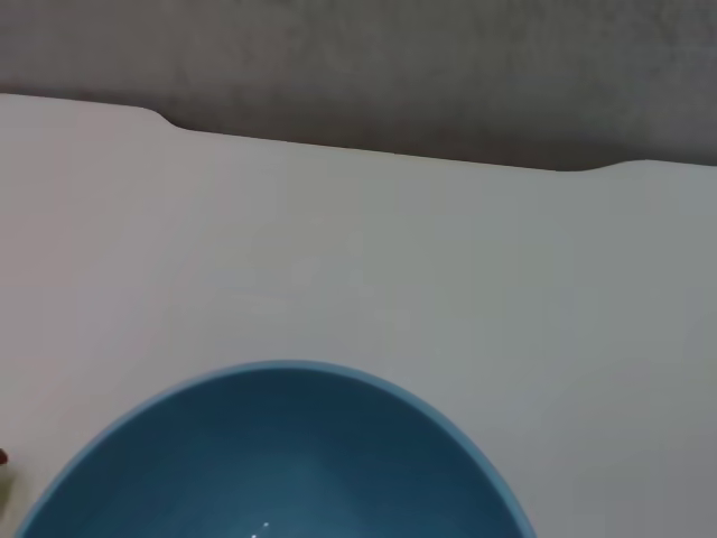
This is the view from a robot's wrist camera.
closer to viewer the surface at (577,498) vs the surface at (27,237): The surface at (577,498).
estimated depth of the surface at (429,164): 52 cm.
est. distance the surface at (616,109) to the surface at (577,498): 30 cm.
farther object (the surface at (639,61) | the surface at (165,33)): The surface at (165,33).
